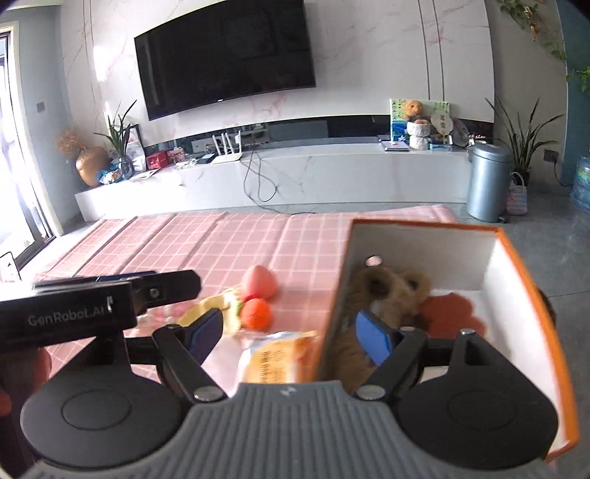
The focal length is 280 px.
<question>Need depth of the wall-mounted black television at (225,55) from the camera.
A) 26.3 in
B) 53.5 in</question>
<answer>B) 53.5 in</answer>
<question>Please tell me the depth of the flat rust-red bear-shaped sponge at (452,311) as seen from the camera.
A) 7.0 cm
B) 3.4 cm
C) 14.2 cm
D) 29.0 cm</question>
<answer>D) 29.0 cm</answer>
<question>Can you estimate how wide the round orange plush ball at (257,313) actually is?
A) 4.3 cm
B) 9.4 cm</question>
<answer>A) 4.3 cm</answer>
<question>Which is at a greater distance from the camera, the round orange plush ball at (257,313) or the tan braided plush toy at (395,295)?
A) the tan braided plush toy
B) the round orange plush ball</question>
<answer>B) the round orange plush ball</answer>
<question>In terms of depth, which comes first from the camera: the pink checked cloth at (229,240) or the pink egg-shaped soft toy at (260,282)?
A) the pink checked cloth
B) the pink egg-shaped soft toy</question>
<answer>B) the pink egg-shaped soft toy</answer>
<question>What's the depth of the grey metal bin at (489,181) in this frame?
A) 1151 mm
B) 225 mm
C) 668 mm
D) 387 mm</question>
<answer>A) 1151 mm</answer>
